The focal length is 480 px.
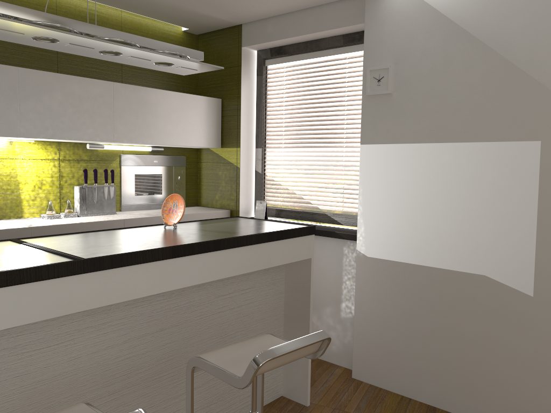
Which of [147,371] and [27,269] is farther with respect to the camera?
[147,371]

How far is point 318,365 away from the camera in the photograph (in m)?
3.58

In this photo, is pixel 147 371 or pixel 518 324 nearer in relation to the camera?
pixel 147 371

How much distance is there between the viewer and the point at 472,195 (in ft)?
9.11

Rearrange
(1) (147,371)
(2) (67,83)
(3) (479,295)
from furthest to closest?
(2) (67,83)
(3) (479,295)
(1) (147,371)

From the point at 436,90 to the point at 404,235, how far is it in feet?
3.00

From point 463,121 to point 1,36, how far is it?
2.37 meters

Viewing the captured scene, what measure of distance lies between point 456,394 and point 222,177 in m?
2.53

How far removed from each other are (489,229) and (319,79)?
179cm

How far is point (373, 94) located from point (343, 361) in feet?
6.37

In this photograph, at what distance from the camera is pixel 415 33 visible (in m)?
2.94

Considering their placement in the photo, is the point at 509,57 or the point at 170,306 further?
the point at 509,57

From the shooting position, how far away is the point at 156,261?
6.62 feet

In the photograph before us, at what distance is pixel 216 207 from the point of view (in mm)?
4368

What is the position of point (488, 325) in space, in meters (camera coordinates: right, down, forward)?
(1.23, 0.69, 2.76)

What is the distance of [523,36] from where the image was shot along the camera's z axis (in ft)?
8.39

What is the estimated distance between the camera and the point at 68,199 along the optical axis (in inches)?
141

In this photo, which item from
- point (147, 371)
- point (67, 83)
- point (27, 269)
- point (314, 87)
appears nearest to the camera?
point (27, 269)

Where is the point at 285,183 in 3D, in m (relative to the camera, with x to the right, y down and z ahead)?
(0.09, -0.20, 4.08)

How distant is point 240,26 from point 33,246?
2.75m

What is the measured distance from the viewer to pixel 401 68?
302cm

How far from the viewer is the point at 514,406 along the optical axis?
2690 mm

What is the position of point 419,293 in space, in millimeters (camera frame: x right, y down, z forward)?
(911, 553, 3020)
